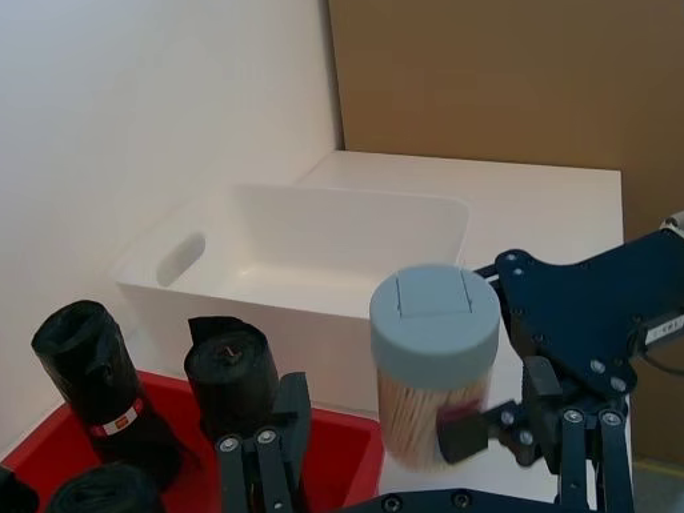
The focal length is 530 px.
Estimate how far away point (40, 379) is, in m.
0.465
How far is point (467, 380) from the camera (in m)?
0.191
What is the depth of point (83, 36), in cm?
47.1
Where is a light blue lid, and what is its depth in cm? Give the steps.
Pixel: (435, 311)
Endpoints: (371, 327), (498, 327)
Size in the image = 498 - 371 = 127 px
True size ≈ 4.6 cm
Depth = focal length * true size / size in the image = 530 * 4.6 / 127 = 19.2 cm
